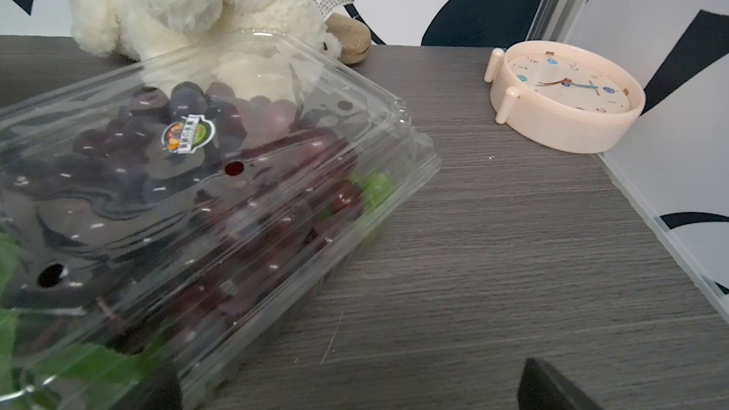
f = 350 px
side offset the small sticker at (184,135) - left by 8.0 centimeters
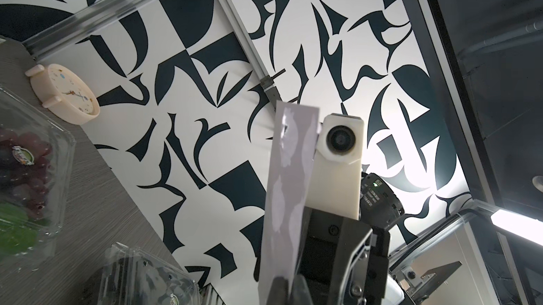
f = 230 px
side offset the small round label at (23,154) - left by 32.0 centimeters
